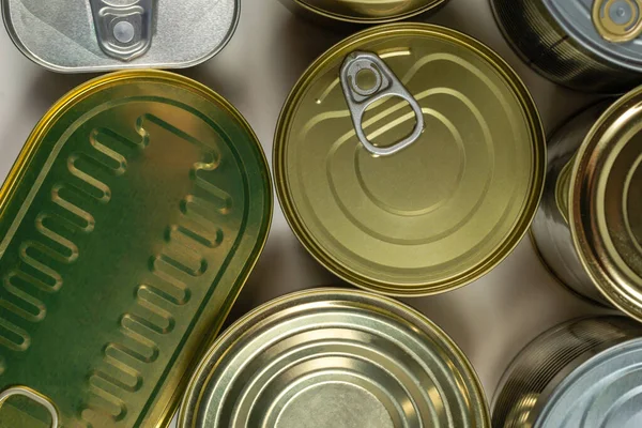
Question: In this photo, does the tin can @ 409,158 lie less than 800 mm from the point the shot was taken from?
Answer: yes

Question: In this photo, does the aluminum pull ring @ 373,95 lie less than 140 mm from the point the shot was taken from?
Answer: no

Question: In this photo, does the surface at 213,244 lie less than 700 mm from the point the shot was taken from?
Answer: yes

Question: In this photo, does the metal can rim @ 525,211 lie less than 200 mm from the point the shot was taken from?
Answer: no

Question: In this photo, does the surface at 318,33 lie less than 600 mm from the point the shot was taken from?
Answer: yes

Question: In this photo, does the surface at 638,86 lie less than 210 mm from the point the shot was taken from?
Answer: no

